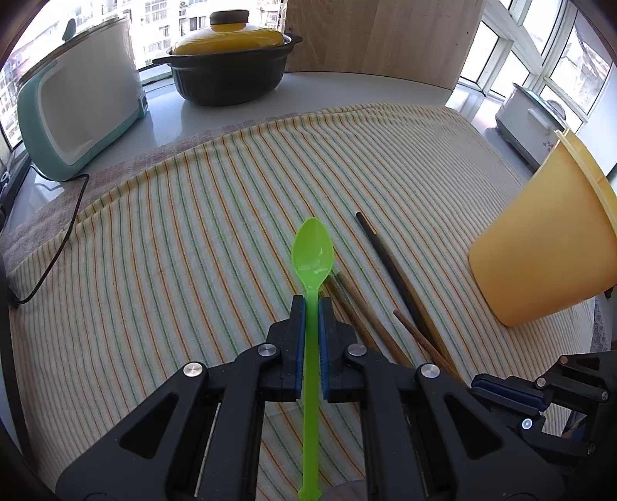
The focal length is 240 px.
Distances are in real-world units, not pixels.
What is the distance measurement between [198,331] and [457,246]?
209mm

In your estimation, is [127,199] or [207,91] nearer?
[127,199]

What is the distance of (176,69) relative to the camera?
180 millimetres

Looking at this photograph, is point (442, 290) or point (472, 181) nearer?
point (442, 290)

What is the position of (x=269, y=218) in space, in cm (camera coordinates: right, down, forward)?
(-2.8, -1.9, 16.5)

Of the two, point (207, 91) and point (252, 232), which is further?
point (207, 91)

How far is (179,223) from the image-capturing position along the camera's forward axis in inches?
5.94

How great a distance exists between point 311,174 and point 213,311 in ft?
0.43

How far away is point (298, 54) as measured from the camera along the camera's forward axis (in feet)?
0.99

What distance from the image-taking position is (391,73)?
1.306 ft

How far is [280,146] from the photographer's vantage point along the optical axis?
0.672 ft

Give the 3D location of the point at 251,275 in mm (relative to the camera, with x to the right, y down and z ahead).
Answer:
(-36, 19, 142)

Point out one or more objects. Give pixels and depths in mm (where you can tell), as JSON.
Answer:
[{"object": "green plastic spoon", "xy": [311, 251], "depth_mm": 138}, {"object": "yellow cup", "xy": [548, 247]}, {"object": "striped cloth", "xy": [174, 239], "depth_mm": 144}, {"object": "wooden board", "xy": [382, 39]}, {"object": "yellow lid", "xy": [229, 40]}]

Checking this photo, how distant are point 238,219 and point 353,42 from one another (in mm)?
402

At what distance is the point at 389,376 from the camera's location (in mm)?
63

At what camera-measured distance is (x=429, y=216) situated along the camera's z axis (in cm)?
19.2

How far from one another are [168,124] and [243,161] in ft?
0.42

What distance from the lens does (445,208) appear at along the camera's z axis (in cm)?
20.1
